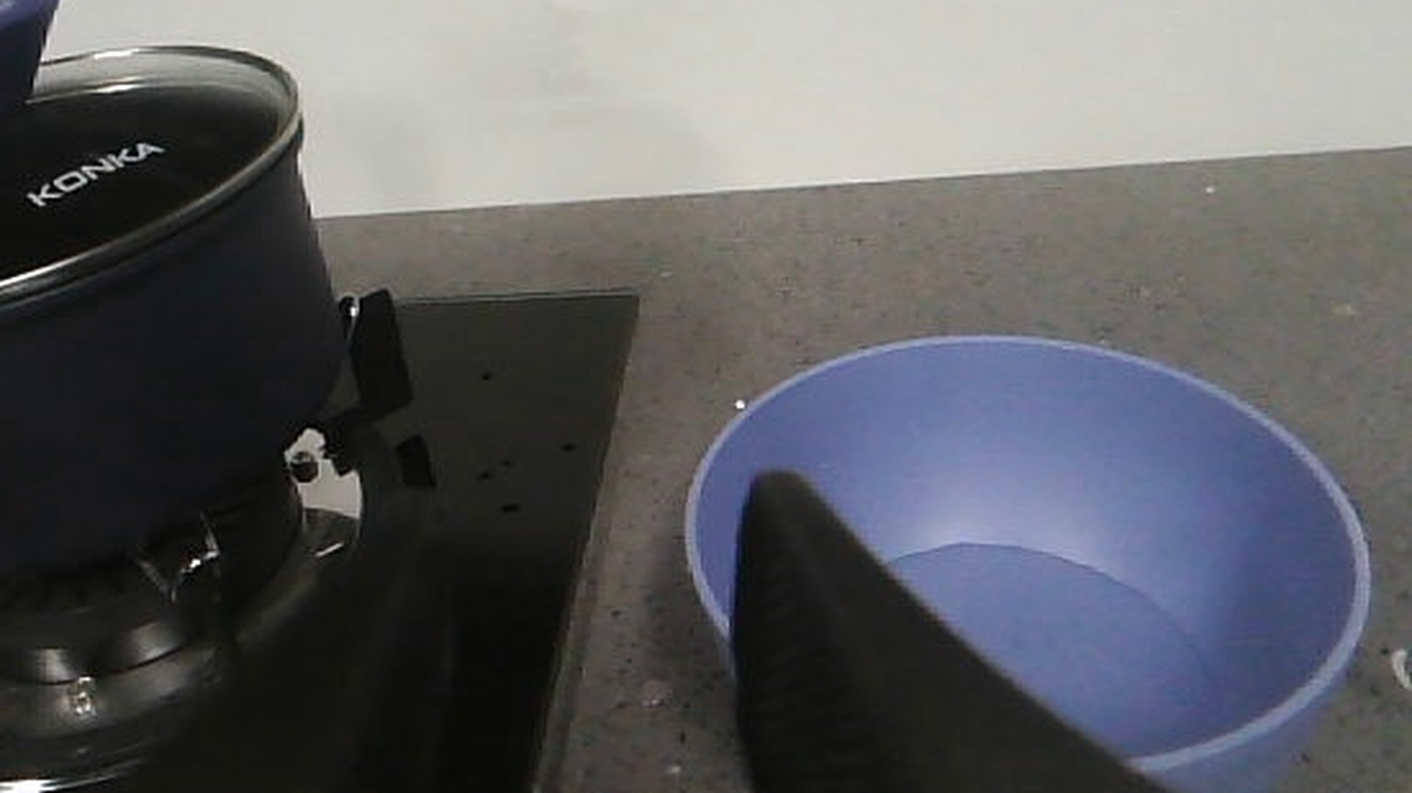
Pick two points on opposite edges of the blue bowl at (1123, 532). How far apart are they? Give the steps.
Real size ~ 14.8 cm
Edge pixels: (730, 425), (1354, 648)
Size in the image = sqrt((1354 - 730)**2 + (648 - 425)**2) = 663 px
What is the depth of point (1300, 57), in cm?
55.0
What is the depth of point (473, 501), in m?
0.431
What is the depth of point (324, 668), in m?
0.082
